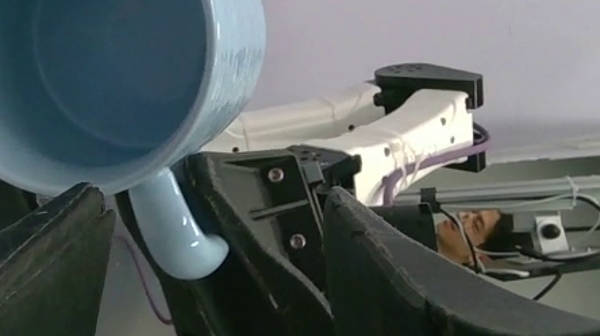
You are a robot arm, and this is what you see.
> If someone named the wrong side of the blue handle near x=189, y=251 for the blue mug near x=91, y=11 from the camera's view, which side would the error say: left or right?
right
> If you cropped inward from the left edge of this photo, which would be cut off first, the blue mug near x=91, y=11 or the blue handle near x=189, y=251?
the blue mug
